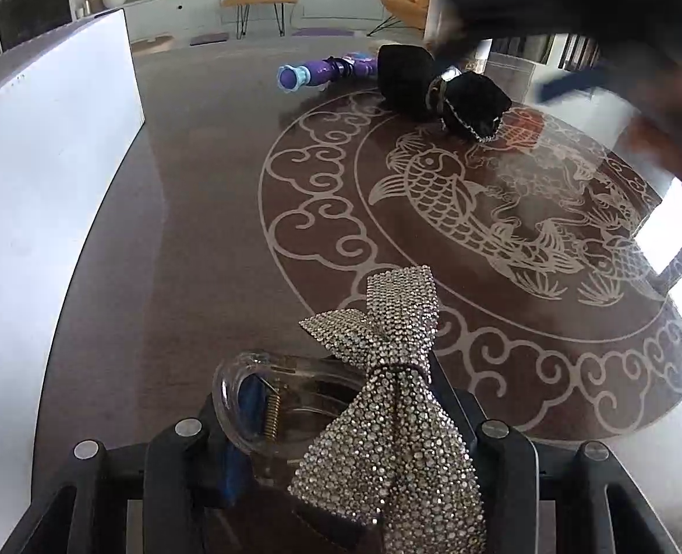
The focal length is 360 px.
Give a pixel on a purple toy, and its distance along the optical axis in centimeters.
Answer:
(325,72), 25.5 centimeters

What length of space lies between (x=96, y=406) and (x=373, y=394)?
99 mm

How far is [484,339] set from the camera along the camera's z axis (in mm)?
135

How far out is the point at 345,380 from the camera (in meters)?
0.114

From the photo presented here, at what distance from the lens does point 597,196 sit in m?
0.214

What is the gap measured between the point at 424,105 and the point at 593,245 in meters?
0.147

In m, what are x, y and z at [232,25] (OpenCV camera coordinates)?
(-0.826, -1.913, 2.213)

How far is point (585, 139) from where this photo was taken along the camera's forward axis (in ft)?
0.904

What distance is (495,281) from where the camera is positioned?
15.5 centimetres

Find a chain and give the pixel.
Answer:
[441,90]

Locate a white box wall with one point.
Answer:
(10, 191)

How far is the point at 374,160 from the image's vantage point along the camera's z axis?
207 millimetres

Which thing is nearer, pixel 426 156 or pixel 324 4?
pixel 426 156

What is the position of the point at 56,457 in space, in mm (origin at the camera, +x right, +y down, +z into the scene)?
(-101, 65, 88)

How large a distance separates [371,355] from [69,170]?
0.160 metres

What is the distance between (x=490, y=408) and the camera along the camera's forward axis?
117 millimetres

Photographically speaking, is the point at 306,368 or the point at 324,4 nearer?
the point at 306,368

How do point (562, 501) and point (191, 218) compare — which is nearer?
point (562, 501)

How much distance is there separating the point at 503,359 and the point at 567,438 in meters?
0.042

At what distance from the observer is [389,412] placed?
0.079m

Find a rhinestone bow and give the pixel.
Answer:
(395, 407)
